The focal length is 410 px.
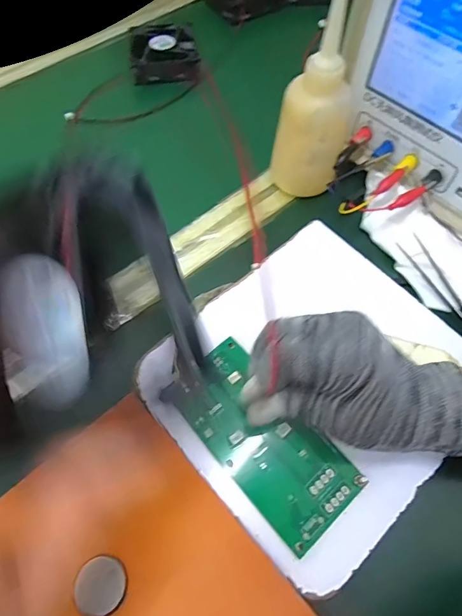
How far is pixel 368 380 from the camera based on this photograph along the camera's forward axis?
0.214 meters

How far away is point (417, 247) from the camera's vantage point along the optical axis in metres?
0.352

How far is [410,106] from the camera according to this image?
13.13 inches

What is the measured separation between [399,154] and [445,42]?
9.5 centimetres

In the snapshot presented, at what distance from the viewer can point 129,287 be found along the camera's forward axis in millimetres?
346

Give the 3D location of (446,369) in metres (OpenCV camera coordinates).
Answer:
(0.137, 0.039, 0.258)

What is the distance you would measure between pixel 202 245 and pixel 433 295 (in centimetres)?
20.3

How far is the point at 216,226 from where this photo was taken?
379 millimetres

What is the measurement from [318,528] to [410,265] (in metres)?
0.222

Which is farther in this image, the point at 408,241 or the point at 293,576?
the point at 408,241

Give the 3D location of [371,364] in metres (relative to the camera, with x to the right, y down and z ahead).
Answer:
(0.074, 0.030, 0.214)

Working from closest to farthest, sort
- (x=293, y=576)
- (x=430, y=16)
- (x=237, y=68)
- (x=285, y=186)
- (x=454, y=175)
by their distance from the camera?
1. (x=293, y=576)
2. (x=430, y=16)
3. (x=454, y=175)
4. (x=285, y=186)
5. (x=237, y=68)

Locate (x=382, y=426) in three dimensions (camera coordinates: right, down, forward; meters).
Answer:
(0.084, 0.065, 0.225)

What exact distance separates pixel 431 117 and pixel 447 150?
0.097 feet

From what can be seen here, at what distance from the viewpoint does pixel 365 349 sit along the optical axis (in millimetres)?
216

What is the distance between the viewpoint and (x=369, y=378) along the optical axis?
213 millimetres

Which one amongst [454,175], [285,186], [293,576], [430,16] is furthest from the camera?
[285,186]

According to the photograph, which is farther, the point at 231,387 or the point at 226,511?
the point at 231,387

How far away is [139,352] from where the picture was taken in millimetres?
326

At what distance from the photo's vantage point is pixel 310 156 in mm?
354

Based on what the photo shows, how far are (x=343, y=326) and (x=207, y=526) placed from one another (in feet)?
0.488

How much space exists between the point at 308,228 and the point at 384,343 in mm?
156

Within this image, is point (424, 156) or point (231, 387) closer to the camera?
point (231, 387)
